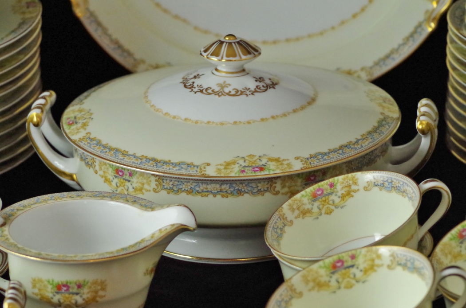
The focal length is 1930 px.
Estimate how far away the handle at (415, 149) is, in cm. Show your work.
Opposite edges: (431, 100), (387, 170)
Physical span ≈ 5.6 cm
Apparent span = √((431 - 387)² + (170 - 100)²) = 83 px
Depth = focal length · physical span / apparent span = 1930 · 5.6 / 83 = 130.2 cm
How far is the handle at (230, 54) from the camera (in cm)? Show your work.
Opposite edges: (200, 53), (261, 53)
Physical span ≈ 4.1 cm
Apparent span = 261 - 200 = 61 px
Depth = focal length · physical span / apparent span = 1930 · 4.1 / 61 = 129.7 cm
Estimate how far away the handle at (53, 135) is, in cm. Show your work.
Opposite edges: (44, 91), (77, 189)
Physical span ≈ 7.2 cm
Apparent span = √((77 - 44)² + (189 - 91)²) = 103 px
Depth = focal length · physical span / apparent span = 1930 · 7.2 / 103 = 134.9 cm
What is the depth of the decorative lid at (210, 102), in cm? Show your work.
Opposite edges: (62, 130), (391, 98)
Physical span ≈ 22.3 cm
Apparent span = √((391 - 62)² + (130 - 98)²) = 331 px
Depth = focal length · physical span / apparent span = 1930 · 22.3 / 331 = 130.0 cm
